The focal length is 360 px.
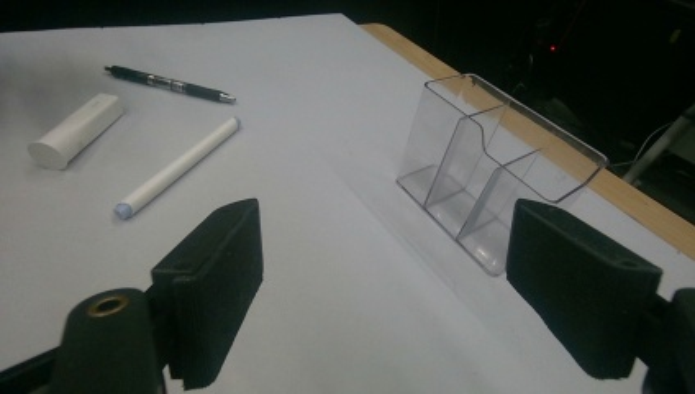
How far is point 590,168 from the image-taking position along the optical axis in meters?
0.24

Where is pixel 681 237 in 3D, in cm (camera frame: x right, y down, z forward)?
(35.5, 4.3, 37.6)

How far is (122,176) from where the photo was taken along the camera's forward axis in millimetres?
294

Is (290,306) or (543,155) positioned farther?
(543,155)

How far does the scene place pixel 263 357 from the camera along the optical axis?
0.691ft

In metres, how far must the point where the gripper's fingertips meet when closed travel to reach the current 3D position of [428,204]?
0.21

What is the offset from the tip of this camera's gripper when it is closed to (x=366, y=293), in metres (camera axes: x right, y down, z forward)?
(0.005, 0.062, 0.140)

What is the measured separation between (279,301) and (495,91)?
232 millimetres

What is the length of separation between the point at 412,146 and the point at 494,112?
0.232 ft

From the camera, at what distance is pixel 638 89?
1531 mm

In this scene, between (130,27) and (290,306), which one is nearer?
(290,306)

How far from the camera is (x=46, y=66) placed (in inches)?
15.21

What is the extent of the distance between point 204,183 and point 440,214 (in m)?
0.20

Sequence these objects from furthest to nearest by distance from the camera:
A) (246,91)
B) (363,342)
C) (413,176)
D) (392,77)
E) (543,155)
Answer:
(392,77), (246,91), (413,176), (543,155), (363,342)

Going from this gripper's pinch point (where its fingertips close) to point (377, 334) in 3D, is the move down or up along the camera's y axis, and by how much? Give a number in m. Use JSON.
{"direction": "down", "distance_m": 0.083}

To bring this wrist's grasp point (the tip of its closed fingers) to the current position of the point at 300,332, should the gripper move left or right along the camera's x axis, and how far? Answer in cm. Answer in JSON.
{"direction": "left", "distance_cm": 3.8}

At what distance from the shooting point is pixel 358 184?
0.33m

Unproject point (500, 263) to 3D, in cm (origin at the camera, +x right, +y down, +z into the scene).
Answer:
(11.9, 5.2, 27.6)

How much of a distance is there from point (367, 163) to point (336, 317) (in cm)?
16.8

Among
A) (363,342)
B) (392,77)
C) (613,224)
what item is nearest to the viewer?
(363,342)

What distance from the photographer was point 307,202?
1.005 feet

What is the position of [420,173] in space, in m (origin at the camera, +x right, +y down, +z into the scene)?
(0.063, -0.020, 0.309)

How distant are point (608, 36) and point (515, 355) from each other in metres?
1.97

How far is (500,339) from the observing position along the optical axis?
0.798 ft

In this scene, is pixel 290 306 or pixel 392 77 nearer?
pixel 290 306

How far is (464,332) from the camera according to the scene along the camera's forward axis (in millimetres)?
242

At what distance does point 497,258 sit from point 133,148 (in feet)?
1.07
